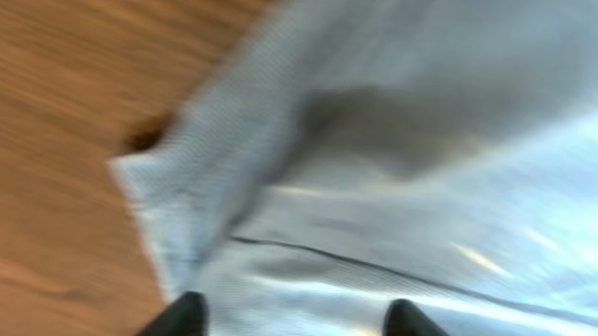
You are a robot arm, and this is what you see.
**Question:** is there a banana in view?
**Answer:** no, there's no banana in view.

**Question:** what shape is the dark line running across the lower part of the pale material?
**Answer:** long, thin and slightly curved

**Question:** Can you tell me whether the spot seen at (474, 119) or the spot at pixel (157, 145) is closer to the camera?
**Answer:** spot seen at (474, 119)

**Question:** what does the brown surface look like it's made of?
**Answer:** wood, by the look of it

